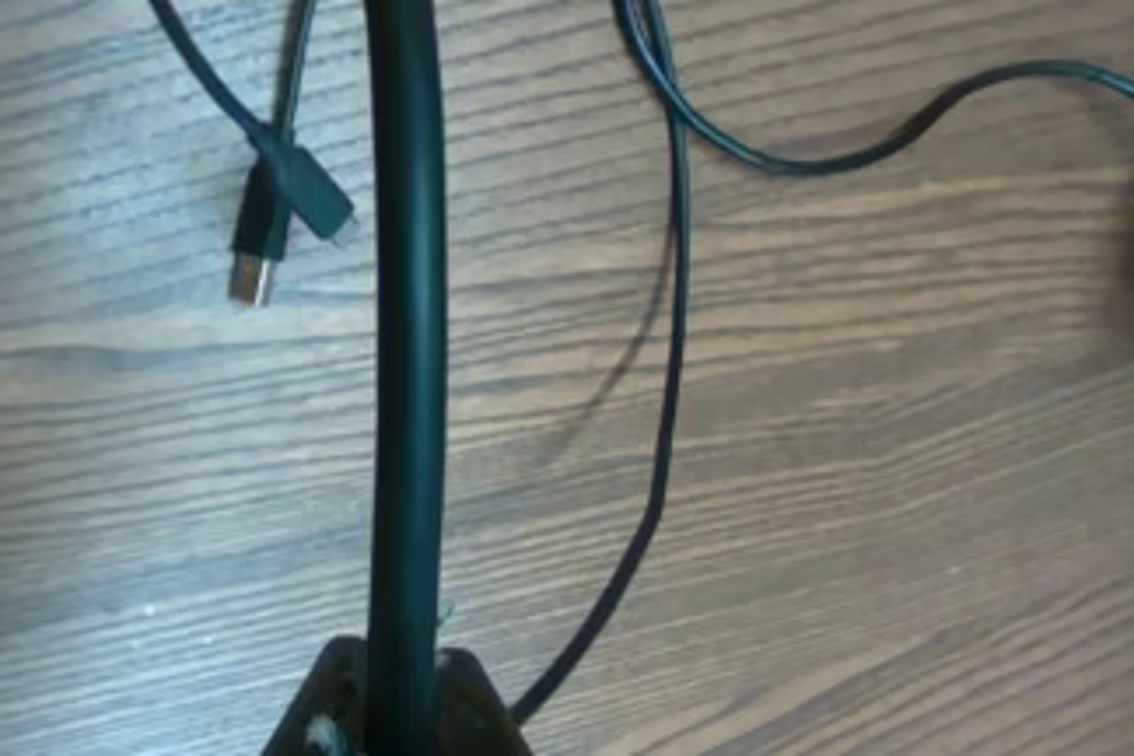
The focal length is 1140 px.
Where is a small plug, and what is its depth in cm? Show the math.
Position in the image: (260, 225)
Edge pixels: (246, 301), (274, 175)
Size in pixels = √((274 - 246)² + (301 - 175)²) = 129 px
Real size ≈ 3.6 cm
Depth = focal length × real size / size in pixels = 1140 × 3.6 / 129 = 31.8 cm
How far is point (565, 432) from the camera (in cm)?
35.8
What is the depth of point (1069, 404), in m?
0.423
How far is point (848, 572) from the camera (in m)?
0.397
